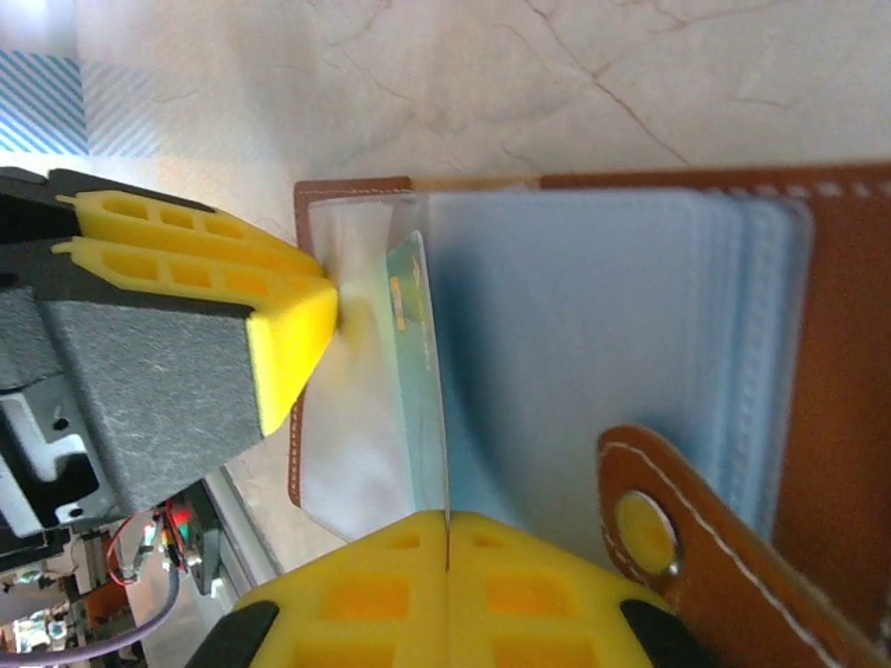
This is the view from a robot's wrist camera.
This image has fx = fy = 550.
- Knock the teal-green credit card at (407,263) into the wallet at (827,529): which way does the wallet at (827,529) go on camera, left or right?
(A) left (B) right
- B
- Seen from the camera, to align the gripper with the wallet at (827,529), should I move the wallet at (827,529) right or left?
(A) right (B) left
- B
